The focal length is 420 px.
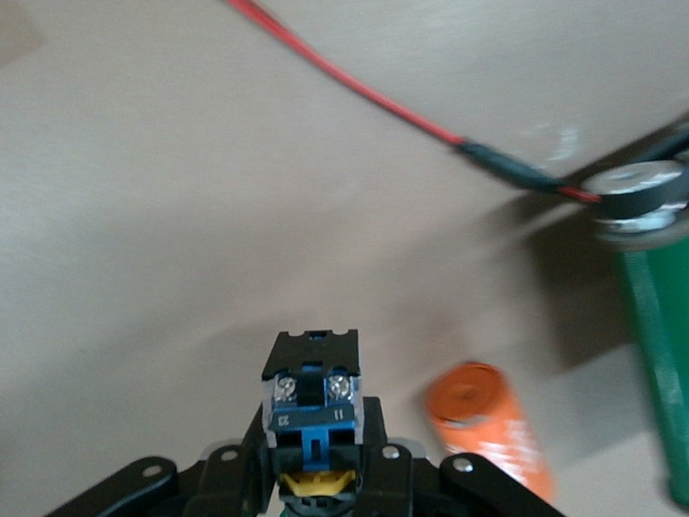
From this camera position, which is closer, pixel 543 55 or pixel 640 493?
pixel 543 55

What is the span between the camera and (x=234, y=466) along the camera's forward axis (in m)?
0.111

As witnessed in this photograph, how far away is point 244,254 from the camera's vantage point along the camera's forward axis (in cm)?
20.7

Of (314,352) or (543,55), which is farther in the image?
(543,55)

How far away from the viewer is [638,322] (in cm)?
17.8

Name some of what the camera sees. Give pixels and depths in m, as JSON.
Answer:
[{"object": "yellow-capped button", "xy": [312, 415], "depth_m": 0.120}]

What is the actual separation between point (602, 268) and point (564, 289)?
2.5 centimetres

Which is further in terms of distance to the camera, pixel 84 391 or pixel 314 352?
pixel 84 391

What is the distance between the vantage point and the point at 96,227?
0.633 feet

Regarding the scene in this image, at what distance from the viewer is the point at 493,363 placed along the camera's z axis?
0.246 m

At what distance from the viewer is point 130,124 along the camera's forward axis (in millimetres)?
183

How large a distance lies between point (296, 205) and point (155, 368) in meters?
0.113

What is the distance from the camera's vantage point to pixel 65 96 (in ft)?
0.579

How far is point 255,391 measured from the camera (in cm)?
22.8

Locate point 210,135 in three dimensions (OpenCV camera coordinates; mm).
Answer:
(-63, -58, 189)

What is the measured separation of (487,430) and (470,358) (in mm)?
46

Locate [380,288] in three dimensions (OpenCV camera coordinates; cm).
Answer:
(1.7, 1.3, 22.2)

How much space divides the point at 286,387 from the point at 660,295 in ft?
0.510
